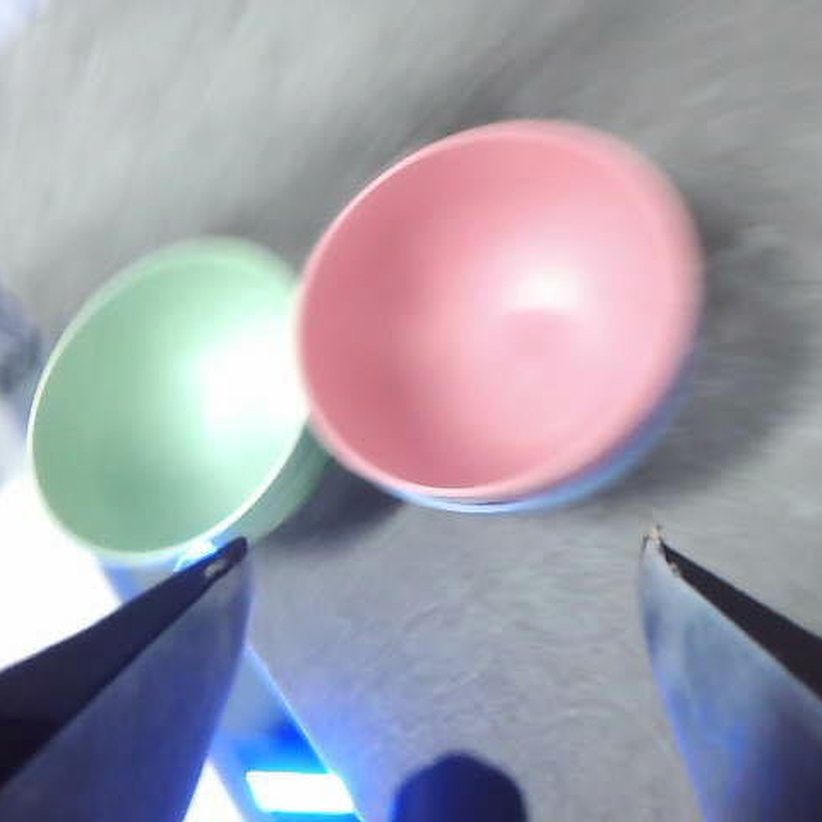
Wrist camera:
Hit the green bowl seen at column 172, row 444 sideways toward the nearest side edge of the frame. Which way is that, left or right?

Left.

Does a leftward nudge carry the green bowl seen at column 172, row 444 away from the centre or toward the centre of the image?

Away from the centre.

